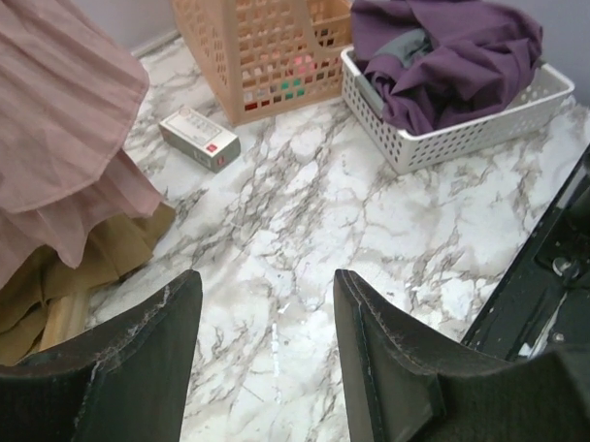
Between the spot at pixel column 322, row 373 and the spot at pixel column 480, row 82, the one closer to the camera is the spot at pixel column 322, row 373.
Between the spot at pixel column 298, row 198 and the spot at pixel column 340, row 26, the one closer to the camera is the spot at pixel column 298, row 198.
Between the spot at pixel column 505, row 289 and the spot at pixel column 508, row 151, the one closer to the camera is the spot at pixel column 505, row 289.
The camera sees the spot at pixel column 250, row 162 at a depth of 62.5 cm.
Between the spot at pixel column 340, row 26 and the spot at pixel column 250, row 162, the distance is 29.2 cm.
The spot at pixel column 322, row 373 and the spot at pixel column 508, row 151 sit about 45.3 cm from each other.
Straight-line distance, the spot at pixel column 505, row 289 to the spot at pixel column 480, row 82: 26.7 cm.
